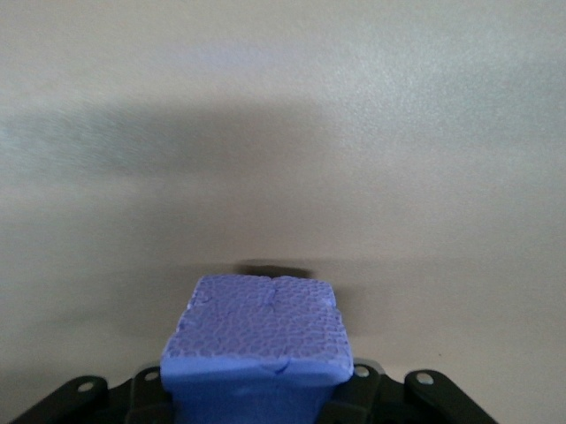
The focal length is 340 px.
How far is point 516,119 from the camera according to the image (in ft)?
0.494

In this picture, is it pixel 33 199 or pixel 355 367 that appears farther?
pixel 33 199

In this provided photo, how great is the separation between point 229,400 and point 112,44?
0.147 meters

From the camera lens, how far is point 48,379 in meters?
0.191

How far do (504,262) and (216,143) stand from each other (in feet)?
0.498

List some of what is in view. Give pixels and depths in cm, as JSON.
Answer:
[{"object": "purple block", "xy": [260, 340], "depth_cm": 10.7}]

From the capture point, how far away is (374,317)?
0.178 meters

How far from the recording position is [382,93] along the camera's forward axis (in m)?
0.149

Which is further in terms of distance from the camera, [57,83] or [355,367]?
[57,83]

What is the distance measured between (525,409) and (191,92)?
0.245m

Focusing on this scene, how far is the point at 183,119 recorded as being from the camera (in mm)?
153

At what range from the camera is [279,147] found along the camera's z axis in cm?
15.5

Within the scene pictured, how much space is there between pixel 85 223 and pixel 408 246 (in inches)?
6.22

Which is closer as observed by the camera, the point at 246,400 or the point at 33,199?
the point at 246,400

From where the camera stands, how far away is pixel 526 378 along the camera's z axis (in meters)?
0.186

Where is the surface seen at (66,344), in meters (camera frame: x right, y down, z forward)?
(-0.119, 0.072, 0.185)

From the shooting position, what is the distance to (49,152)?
0.515 feet

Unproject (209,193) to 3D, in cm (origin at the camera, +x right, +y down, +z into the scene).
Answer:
(-3.6, -0.9, 16.1)
